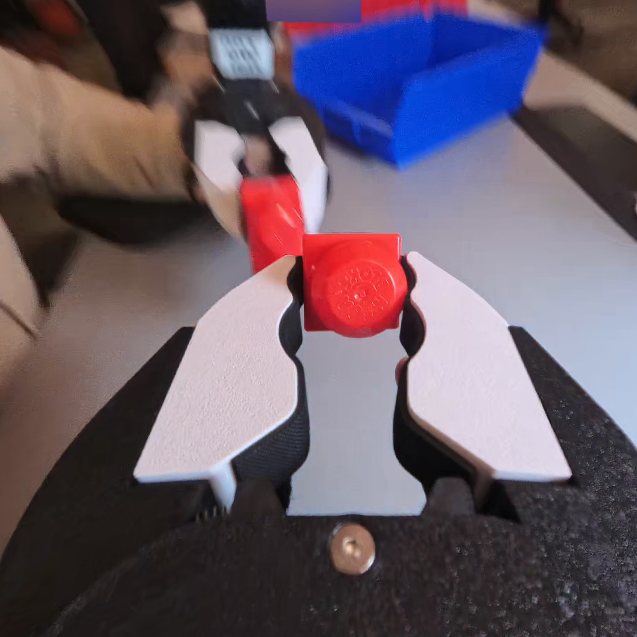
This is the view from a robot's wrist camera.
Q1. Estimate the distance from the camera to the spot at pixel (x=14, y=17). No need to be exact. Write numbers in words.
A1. One hundred twenty-seven inches.

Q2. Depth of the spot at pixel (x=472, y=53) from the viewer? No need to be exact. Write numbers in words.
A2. Twenty-one inches.

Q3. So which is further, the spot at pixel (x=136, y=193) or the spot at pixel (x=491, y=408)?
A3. The spot at pixel (x=136, y=193).

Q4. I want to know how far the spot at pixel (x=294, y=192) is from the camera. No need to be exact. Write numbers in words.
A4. Eight inches.

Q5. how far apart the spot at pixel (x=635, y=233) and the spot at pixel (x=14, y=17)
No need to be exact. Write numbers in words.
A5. One hundred eighty-seven inches.

